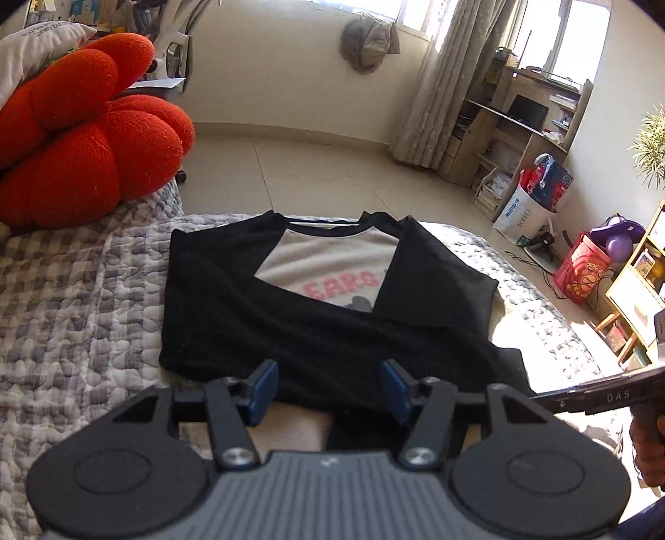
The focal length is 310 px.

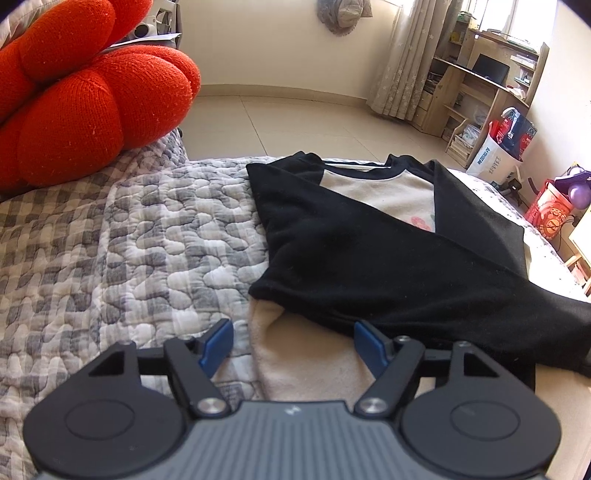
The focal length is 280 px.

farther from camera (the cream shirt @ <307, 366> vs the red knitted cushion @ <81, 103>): the red knitted cushion
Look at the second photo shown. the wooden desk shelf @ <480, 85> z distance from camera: 148.1 cm
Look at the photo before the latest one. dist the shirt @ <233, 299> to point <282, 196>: 119.8 cm
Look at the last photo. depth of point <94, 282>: 15.7 cm
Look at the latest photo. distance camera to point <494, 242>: 25.6 cm
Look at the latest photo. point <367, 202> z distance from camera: 26.0 cm
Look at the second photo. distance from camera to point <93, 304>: 14.7 cm
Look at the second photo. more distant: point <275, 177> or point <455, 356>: point <275, 177>
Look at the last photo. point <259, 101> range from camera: 173.0 cm
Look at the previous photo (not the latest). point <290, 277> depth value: 31.2 cm
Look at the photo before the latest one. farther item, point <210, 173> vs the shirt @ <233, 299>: point <210, 173>
